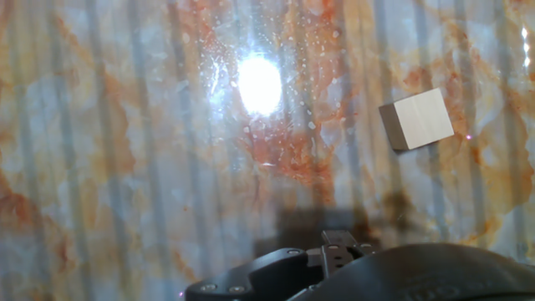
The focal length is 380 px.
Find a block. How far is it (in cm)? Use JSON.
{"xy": [416, 122], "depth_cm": 38.0}
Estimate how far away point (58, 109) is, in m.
0.423
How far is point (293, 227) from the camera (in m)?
0.431
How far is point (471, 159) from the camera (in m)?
0.431
